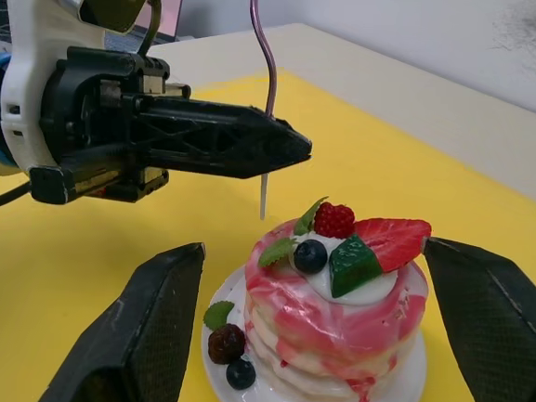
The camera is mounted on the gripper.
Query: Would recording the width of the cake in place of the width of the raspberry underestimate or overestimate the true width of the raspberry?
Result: Overestimate.
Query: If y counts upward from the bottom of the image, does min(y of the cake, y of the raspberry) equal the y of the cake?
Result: Yes.
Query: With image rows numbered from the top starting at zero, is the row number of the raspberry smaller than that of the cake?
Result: Yes.
